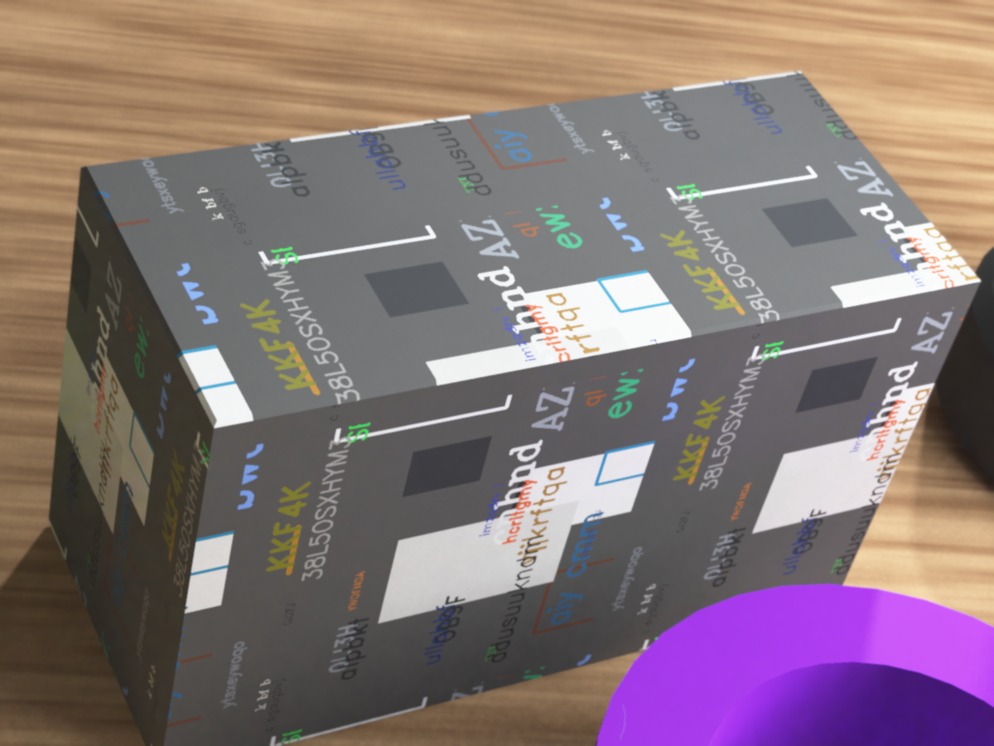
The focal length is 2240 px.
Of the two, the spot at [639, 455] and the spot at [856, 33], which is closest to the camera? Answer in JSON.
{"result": "spot at [639, 455]"}

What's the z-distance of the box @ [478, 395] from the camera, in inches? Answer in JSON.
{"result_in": 15.7}

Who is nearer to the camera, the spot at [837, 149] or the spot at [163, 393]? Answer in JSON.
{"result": "spot at [163, 393]"}

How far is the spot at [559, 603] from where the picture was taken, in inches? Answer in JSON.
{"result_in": 18.0}

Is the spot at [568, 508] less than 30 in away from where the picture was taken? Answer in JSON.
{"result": true}

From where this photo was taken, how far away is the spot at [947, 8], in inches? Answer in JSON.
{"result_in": 27.9}

